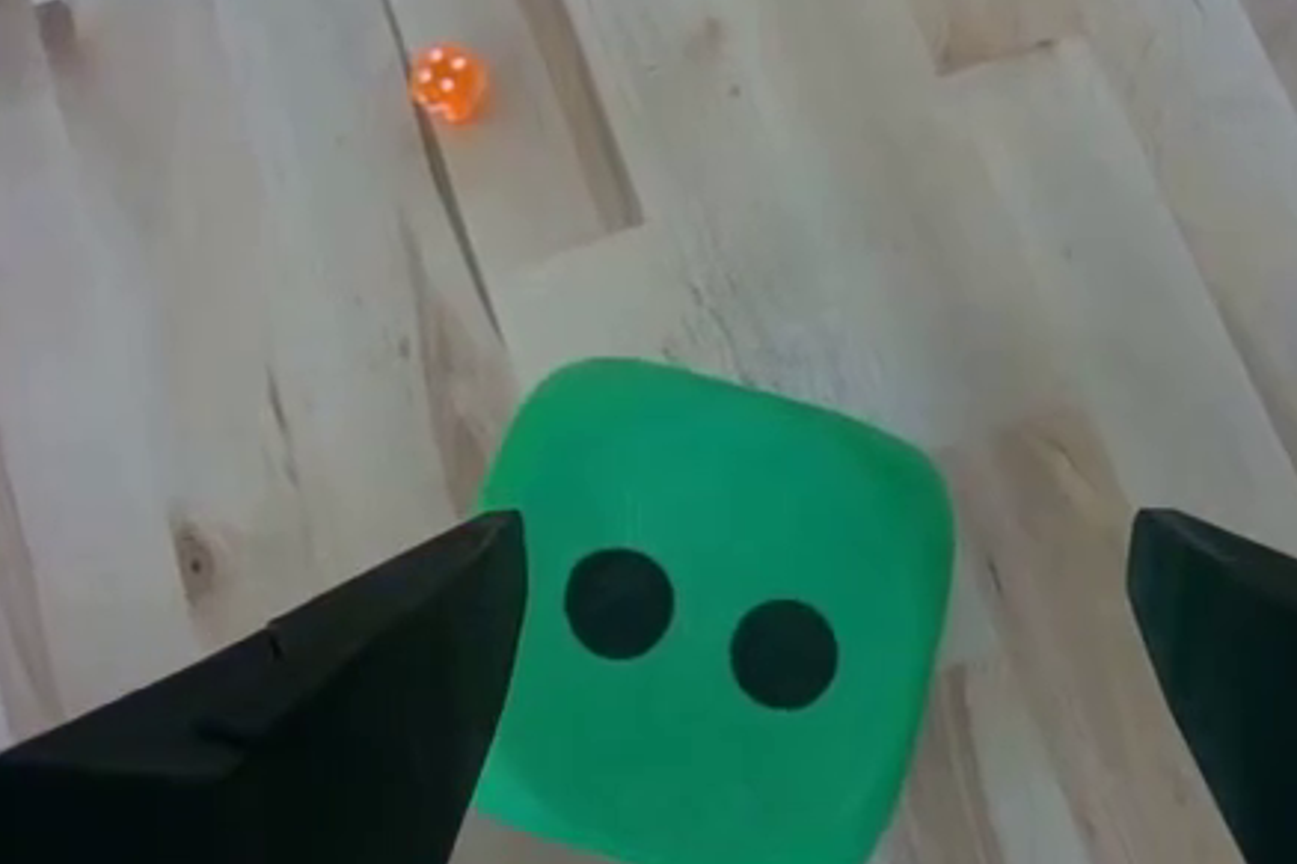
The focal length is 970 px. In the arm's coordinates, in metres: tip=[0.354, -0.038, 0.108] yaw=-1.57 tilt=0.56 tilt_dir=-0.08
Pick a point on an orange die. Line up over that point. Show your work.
Orange die: at (446, 72)
Spot straight below the gripper: (799, 555)
Gap right in the image ≈ -0.080 m
Gap up in the image ≈ 0.120 m
Image right, in the arm's axes = (cos(yaw), sin(yaw)) = (cos(-1.57), sin(-1.57)) = (0.001, -1.000)
Image up, in the arm's axes = (-sin(yaw), cos(yaw)) = (1.000, 0.001)
Move = gap right * image right + gap up * image up = -0.080 * (0.001, -1.000) + 0.120 * (1.000, 0.001) = (0.120, 0.080) m
Goal = tip + move = (0.354, -0.038) + (0.120, 0.080) = (0.474, 0.042) m
Distance to move = sqrt(0.120^2 + 0.080^2) = 0.144 m
Lined up to begin with (within 0.02 m)? 0.144 >= 0.02, so no
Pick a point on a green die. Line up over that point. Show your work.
Green die: at (734, 515)
Spot straight below the gripper: (799, 555)
Gap right in the image ≈ -0.010 m
Gap up in the image ≈ 0.007 m
Image right, in the arm's axes = (cos(yaw), sin(yaw)) = (cos(-1.57), sin(-1.57)) = (0.001, -1.000)
Image up, in the arm's axes = (-sin(yaw), cos(yaw)) = (1.000, 0.001)
Move = gap right * image right + gap up * image up = -0.010 * (0.001, -1.000) + 0.007 * (1.000, 0.001) = (0.007, 0.010) m
Goal = tip + move = (0.354, -0.038) + (0.007, 0.010) = (0.361, -0.028) m
Distance to move = sqrt(0.007^2 + 0.010^2) = 0.012 m
Lined up to begin with (within 0.02 m)? 0.012 < 0.02, so yes
